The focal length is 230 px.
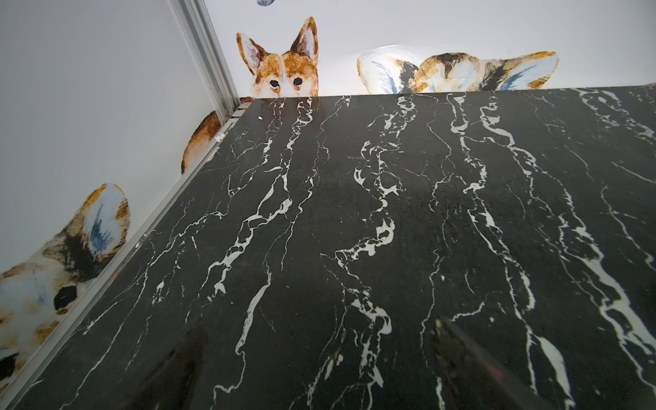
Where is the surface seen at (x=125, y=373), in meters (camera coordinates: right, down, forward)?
(-0.136, 0.114, 0.160)

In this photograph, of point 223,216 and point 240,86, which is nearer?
point 223,216

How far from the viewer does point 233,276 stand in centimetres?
19.8

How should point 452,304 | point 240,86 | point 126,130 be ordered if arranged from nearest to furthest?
point 452,304 < point 126,130 < point 240,86

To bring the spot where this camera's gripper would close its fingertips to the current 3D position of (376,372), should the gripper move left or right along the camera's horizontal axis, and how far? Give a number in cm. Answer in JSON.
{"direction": "right", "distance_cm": 3.5}

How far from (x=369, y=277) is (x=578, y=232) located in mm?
173

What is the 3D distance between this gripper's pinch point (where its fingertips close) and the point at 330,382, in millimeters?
73

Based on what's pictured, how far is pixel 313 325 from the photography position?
0.165 m

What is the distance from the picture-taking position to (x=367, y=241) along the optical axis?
20.4cm

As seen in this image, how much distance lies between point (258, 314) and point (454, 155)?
252 millimetres

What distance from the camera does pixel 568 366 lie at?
0.437 feet

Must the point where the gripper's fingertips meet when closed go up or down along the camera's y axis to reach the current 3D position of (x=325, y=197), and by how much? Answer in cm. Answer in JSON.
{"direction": "up", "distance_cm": 5.3}

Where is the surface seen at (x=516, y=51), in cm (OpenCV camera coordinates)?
(28.9, -20.6, 33.8)

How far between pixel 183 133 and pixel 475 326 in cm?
42.5

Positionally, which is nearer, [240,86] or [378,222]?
[378,222]

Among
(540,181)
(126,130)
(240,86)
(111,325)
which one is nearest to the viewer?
(111,325)

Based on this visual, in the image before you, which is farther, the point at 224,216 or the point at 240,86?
the point at 240,86

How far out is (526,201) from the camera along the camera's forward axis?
209 millimetres

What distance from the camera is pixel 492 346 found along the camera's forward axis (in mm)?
144

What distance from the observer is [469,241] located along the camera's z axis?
19.1cm

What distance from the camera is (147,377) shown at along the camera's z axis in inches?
2.59

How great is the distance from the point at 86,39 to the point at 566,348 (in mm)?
474

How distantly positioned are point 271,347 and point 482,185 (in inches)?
9.20

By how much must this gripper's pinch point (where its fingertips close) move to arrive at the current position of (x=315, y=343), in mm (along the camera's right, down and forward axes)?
(-4, 42, 62)

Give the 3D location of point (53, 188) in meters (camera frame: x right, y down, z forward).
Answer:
(-0.264, -0.011, 0.226)

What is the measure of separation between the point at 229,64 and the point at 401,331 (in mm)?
482

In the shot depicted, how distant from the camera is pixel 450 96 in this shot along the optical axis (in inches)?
13.62
